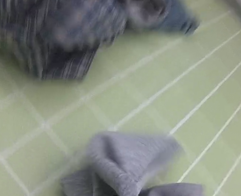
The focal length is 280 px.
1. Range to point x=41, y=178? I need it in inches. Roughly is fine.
roughly 8 inches
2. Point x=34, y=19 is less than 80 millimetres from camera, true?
no
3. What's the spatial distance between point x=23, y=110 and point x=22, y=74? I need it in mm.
roughly 37 millimetres
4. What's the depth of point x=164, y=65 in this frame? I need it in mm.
roughly 312 millimetres
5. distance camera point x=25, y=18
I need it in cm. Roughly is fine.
roughly 18 centimetres
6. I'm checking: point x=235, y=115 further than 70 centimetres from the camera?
no
